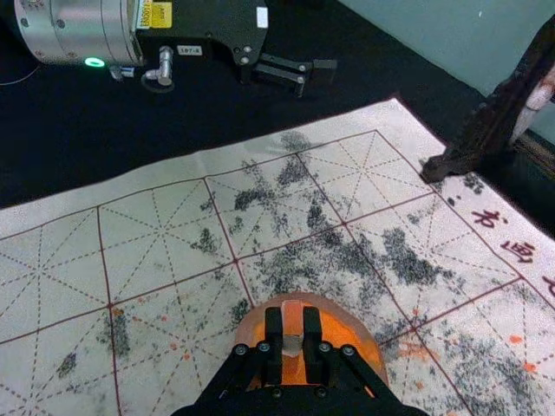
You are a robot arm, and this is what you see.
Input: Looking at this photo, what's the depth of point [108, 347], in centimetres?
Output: 23.2
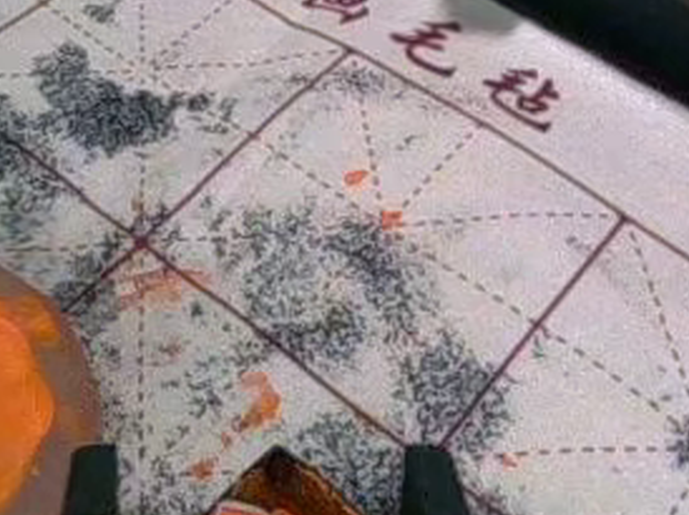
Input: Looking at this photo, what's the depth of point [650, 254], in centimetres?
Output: 29.1
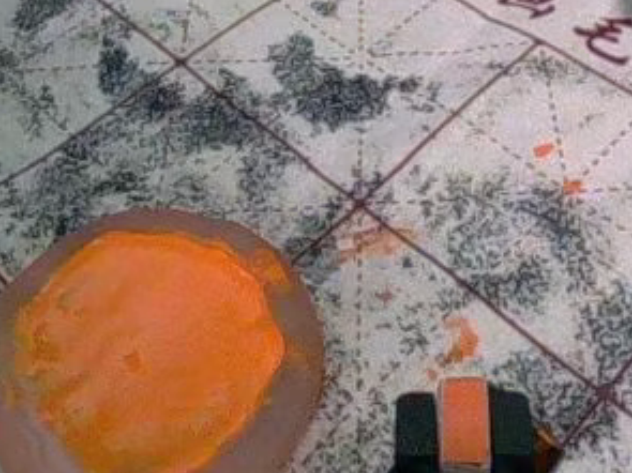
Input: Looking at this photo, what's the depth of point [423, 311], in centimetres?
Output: 26.1
